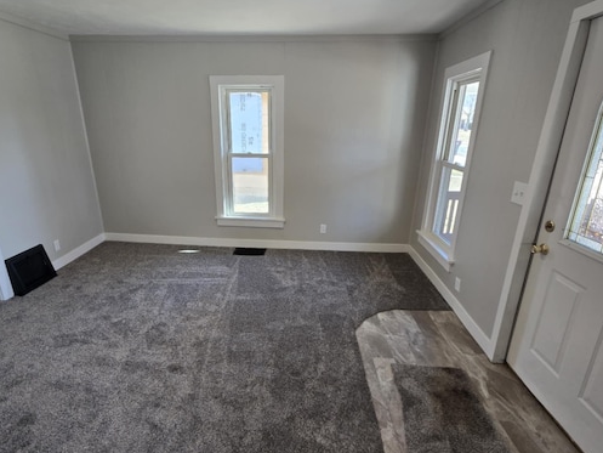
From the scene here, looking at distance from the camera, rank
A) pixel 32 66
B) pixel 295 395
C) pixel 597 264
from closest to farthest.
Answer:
pixel 597 264 → pixel 295 395 → pixel 32 66

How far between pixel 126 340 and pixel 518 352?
2.72m

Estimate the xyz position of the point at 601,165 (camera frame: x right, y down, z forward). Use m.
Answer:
(1.44, -0.29, 1.58)

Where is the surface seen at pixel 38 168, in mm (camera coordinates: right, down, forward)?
(-2688, -592, 2955)

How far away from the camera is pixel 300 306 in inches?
108

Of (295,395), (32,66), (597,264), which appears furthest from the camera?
(32,66)

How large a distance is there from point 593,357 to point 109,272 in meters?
3.84

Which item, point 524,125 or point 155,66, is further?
point 155,66

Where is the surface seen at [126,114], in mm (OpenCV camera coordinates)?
(-2080, -1318, 3499)

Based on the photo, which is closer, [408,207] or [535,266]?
[535,266]

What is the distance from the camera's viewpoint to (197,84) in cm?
341

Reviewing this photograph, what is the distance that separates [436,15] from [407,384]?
287 centimetres

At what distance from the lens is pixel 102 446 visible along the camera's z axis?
1483 mm

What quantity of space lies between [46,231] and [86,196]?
0.71 meters

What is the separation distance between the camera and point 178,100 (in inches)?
136

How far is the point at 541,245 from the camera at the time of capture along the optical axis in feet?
6.17

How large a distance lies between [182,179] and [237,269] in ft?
4.46

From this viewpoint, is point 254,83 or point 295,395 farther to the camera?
point 254,83

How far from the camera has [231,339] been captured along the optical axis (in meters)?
2.29

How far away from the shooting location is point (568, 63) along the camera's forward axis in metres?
1.65

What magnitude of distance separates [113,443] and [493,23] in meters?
3.53

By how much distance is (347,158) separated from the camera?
143 inches

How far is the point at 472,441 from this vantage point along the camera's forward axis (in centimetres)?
163
